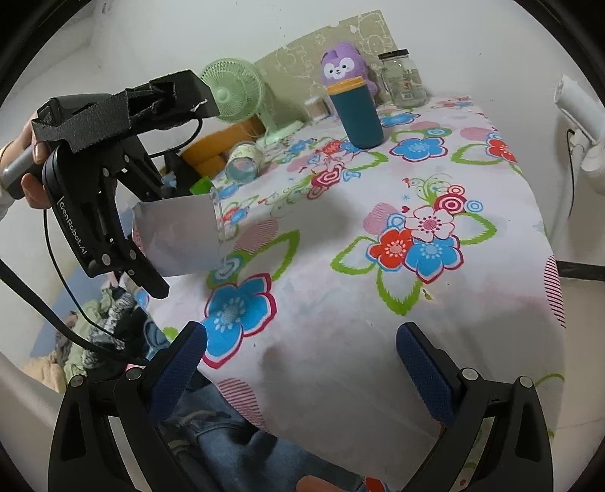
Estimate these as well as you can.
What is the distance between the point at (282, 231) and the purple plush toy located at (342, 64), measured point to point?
20.7 in

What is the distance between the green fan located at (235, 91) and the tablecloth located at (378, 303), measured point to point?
25.4 in

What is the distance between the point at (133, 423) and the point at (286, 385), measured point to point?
3.7 in

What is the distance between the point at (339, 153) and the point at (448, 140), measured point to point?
6.8 in

